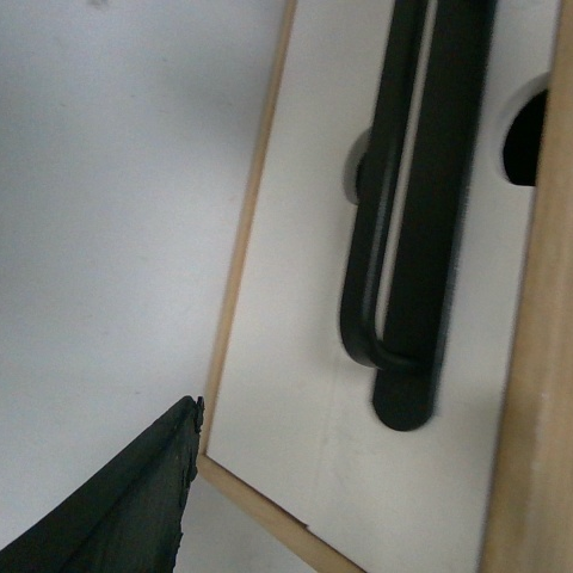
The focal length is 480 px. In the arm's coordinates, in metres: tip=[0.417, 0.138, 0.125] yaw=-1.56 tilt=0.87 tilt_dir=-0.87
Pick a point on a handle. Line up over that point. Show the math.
Handle: pixel (380, 166)
Spot straight below the gripper: (80, 323)
Gap right in the image ≈ 0.050 m
Gap up in the image ≈ 0.065 m
Image right, in the arm's axes = (cos(yaw), sin(yaw)) = (cos(-1.56), sin(-1.56)) = (0.011, -1.000)
Image up, in the arm's axes = (-sin(yaw), cos(yaw)) = (1.000, 0.011)
Move = gap right × image right + gap up × image up = 0.050 × (0.011, -1.000) + 0.065 × (1.000, 0.011) = (0.066, -0.049) m
Target = tip + move = (0.417, 0.138) + (0.066, -0.049) = (0.483, 0.089) m
Length of the move = √(0.066² + (-0.049)²) = 0.082 m
Already lined up (within 0.02 m)? 0.082 ≥ 0.02, so no
